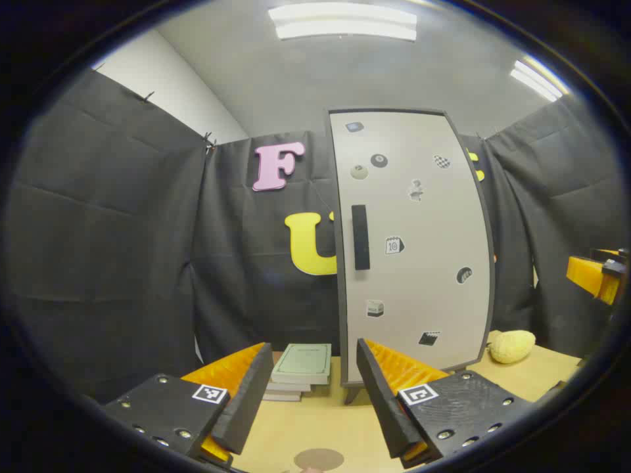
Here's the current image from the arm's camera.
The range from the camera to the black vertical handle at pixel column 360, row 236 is 0.472 meters.
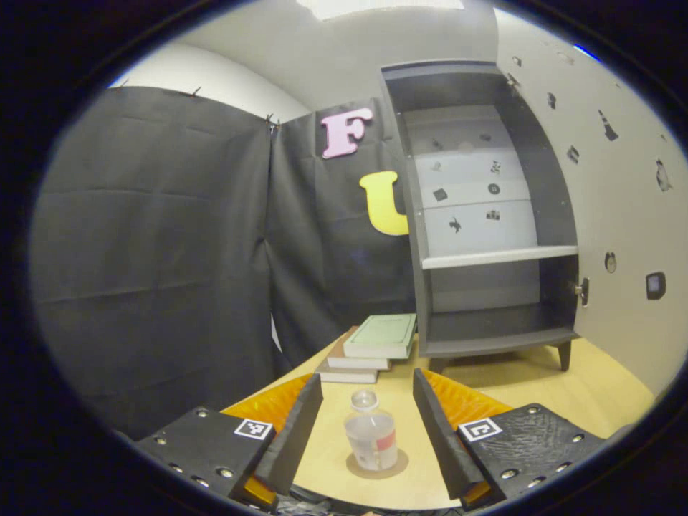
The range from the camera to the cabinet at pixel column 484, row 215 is 0.630 meters.
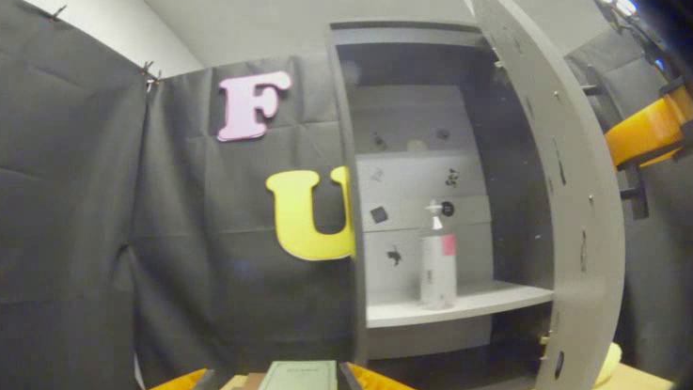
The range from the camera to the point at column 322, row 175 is 0.992 meters.
